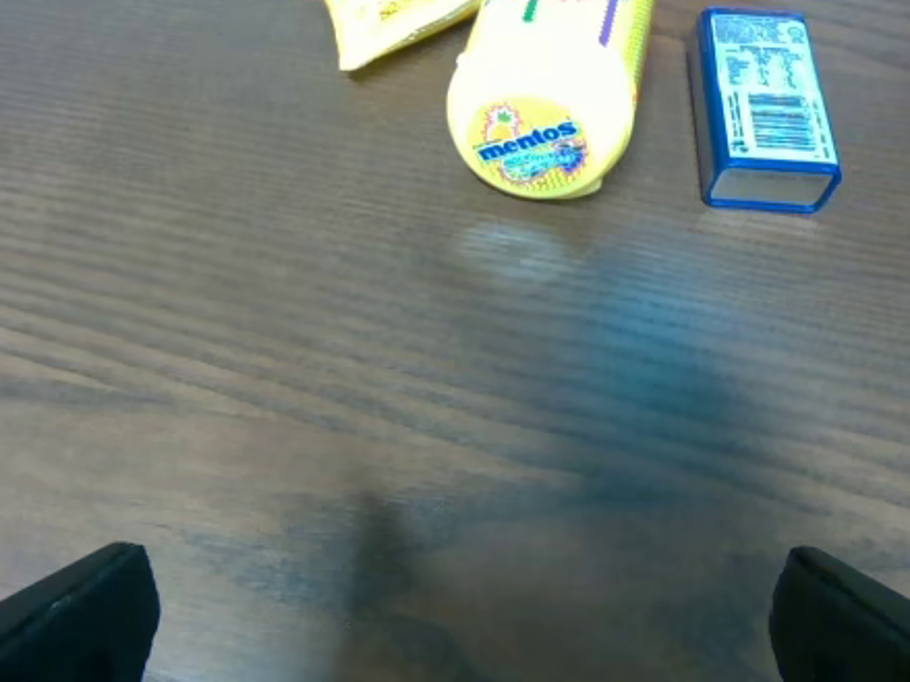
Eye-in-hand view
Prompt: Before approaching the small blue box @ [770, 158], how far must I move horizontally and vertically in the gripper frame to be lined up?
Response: You'd move 9.8 cm right and 3.2 cm up.

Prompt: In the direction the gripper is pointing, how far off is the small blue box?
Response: 14.4 cm along the approach axis.

